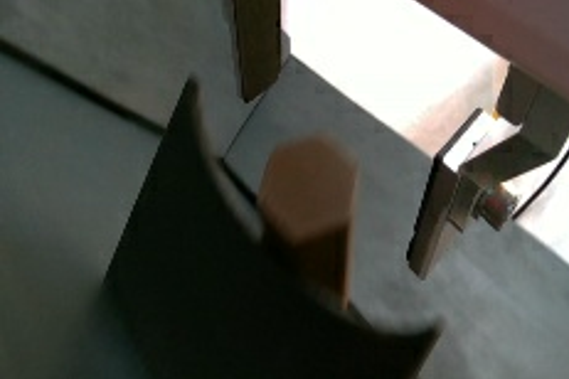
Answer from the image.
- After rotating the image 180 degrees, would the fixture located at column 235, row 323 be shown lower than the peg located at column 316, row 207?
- No.
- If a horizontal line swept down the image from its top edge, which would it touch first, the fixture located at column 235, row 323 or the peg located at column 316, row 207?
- The peg.
